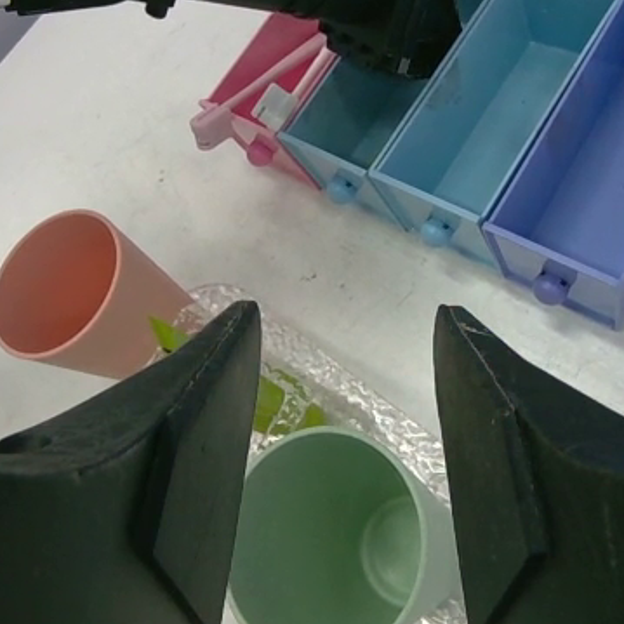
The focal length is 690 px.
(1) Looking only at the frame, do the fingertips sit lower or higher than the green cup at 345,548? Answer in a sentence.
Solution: The fingertips are higher in the frame.
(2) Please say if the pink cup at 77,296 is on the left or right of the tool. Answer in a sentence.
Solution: The lateral correction needed for the pink cup at 77,296 is to the left.
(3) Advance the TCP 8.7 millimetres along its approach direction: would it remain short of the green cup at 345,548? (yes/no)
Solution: Yes
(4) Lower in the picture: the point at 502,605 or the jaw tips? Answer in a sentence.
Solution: The point at 502,605 is lower in the picture.
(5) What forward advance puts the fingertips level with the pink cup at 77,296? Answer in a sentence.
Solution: Moving straight along its axis, the tool tip reaches the level of the pink cup at 77,296 after 166 millimetres.
